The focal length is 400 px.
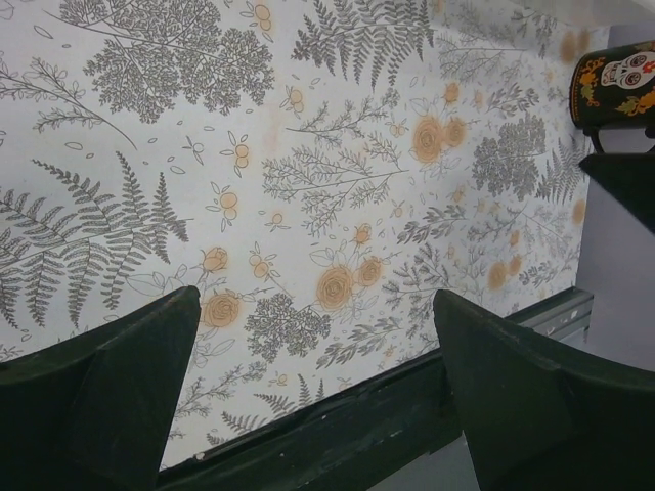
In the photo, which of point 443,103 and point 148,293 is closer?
point 148,293

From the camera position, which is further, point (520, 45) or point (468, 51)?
point (520, 45)

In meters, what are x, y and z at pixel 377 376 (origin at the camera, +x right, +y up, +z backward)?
(0.060, -0.133, -0.419)

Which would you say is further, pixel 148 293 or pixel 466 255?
pixel 466 255

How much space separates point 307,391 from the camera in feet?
1.202

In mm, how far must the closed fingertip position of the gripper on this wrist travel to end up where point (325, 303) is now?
212

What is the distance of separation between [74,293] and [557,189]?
1.920 feet

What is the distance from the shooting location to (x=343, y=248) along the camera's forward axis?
0.358m

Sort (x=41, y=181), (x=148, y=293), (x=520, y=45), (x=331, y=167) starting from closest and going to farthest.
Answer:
(x=41, y=181) < (x=148, y=293) < (x=331, y=167) < (x=520, y=45)

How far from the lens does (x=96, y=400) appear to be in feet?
0.271

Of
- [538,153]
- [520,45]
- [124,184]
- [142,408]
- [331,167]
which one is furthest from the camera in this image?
[538,153]

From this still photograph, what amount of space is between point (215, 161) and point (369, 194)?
146 mm

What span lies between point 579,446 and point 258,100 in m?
0.276

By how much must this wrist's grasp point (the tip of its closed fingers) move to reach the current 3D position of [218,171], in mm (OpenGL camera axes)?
(-69, 73, -131)

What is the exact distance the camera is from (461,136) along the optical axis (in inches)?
16.52

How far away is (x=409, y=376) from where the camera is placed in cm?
44.8

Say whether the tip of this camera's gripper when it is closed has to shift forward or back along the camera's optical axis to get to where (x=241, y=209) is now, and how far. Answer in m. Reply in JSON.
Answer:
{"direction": "forward", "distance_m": 0.146}

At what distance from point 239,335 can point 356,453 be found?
209mm

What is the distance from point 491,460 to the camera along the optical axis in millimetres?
100

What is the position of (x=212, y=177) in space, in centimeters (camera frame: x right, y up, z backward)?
(-7.4, 5.0, -27.9)

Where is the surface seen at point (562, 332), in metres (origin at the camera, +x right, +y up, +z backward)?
(0.400, -0.138, -0.655)

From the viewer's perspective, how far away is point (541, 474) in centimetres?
7.9

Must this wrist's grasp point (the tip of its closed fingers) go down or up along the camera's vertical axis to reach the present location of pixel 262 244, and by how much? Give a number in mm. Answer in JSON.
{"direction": "up", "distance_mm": 21}

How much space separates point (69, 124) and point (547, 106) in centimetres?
52.3

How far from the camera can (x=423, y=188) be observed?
401 millimetres

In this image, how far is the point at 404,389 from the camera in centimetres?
44.7

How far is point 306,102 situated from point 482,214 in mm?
264
